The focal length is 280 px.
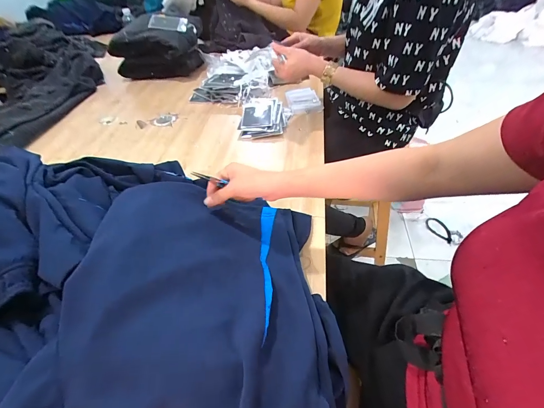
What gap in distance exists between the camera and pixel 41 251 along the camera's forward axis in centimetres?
36.0

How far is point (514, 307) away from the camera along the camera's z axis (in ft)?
0.58

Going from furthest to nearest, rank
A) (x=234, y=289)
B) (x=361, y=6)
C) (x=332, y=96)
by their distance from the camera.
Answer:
1. (x=332, y=96)
2. (x=361, y=6)
3. (x=234, y=289)

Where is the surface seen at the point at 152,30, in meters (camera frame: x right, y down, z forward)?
(-0.423, -0.612, 0.989)

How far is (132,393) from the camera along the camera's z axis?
0.25 metres

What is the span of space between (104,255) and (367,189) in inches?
14.04

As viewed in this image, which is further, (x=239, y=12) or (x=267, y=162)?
(x=239, y=12)

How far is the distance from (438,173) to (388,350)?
0.25 m

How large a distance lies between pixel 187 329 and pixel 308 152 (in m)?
0.54

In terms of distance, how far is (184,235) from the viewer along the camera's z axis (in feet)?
1.27

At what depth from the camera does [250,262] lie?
41.1 cm

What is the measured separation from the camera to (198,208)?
44.3 cm

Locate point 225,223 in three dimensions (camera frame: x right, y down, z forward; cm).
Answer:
(-7.6, 3.2, 45.8)

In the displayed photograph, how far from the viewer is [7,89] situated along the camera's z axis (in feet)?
4.13

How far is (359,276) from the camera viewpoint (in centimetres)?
52.6

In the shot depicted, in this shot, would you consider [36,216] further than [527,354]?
Yes

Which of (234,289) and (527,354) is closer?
(527,354)

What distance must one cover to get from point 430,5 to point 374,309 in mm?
546

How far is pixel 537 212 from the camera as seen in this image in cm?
19.4

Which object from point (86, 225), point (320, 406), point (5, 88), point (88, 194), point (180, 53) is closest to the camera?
point (320, 406)

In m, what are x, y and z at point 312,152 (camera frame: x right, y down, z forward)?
(0.104, -0.133, 0.723)

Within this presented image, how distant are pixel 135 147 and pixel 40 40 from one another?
3.580ft

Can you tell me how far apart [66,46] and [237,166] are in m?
1.58
